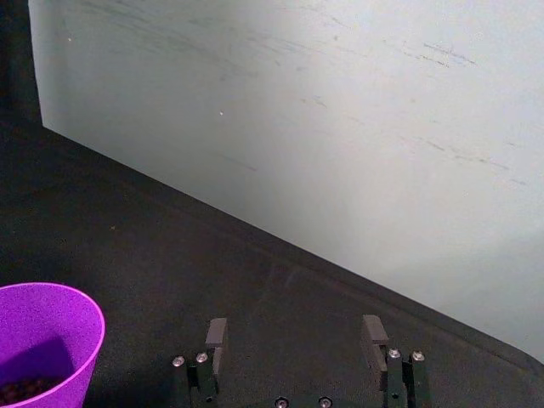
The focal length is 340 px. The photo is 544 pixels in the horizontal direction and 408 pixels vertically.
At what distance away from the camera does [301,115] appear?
0.661 metres

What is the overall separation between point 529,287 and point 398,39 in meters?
0.535

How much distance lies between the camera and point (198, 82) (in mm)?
704

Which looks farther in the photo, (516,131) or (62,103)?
(62,103)

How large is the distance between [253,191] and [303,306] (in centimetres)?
44.8

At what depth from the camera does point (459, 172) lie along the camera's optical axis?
1.999 feet

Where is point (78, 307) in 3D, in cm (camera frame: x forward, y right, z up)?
(17.2, -10.0, -5.3)

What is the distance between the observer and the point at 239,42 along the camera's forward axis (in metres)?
0.647

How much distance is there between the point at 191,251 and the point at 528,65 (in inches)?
22.82

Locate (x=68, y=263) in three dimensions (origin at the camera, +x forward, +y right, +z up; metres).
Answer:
(0.294, -0.180, -0.053)

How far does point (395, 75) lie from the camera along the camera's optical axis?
584mm

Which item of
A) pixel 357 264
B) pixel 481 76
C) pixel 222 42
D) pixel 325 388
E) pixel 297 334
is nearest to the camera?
pixel 325 388

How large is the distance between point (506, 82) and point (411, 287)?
16.98 inches

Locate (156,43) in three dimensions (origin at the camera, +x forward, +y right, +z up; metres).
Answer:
(0.701, -0.242, 0.339)

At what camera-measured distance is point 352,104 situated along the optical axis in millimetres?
623

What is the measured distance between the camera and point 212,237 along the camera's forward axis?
38.4 centimetres

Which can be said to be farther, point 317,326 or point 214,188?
point 214,188

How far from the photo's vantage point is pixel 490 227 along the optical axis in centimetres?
62.7

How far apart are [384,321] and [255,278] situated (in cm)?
14.6

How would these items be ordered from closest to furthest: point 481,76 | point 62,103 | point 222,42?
point 481,76 < point 222,42 < point 62,103

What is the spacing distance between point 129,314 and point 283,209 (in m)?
0.506

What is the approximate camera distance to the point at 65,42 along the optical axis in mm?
770

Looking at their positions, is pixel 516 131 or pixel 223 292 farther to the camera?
pixel 516 131
